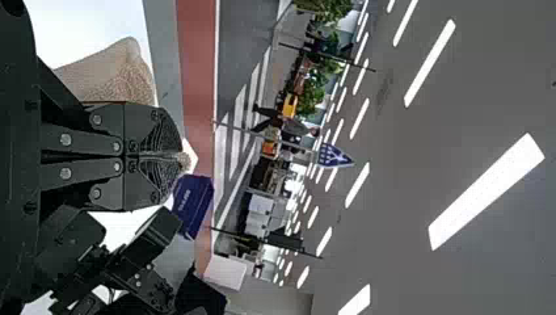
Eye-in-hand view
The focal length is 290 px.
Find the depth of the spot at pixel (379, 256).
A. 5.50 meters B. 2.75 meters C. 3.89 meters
C.
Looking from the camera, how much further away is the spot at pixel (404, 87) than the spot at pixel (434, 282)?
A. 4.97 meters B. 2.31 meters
B.
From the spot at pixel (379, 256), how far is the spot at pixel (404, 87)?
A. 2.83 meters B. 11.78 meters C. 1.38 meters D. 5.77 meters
A.
